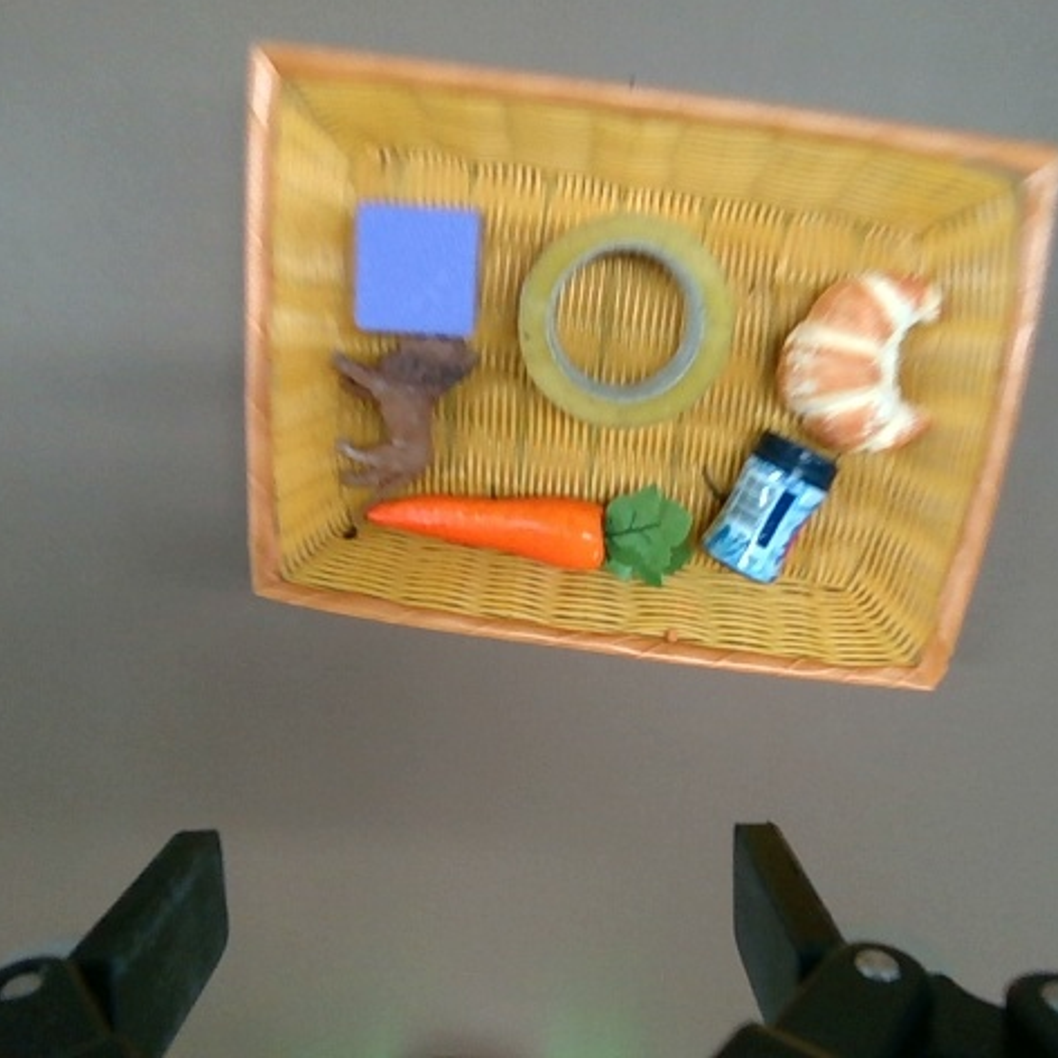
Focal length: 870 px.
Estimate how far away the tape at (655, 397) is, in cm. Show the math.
Actual size ≈ 11.3 cm
Edge pixels: (521, 320), (731, 320)
Size in the image = 731 - 521 = 210 px
Distance from the camera = focal length * actual size / size in the image = 870 * 11.3 / 210 = 46.8 cm
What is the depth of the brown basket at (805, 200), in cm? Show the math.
Actual size ≈ 39.4 cm
Edge pixels: (246, 319), (1013, 422)
Size in the image = sqrt((1013 - 246)^2 + (422 - 319)^2) = 774 px
Distance from the camera = focal length * actual size / size in the image = 870 * 39.4 / 774 = 44.3 cm
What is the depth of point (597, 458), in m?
0.52
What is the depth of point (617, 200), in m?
0.48
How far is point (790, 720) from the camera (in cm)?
55.7
